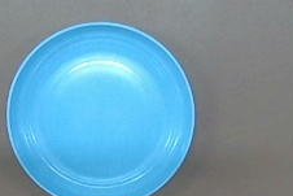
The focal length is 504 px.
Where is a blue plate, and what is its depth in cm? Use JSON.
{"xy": [101, 116], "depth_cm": 54.5}
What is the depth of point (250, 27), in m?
0.536
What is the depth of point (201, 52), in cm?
54.1
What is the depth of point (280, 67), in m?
0.543
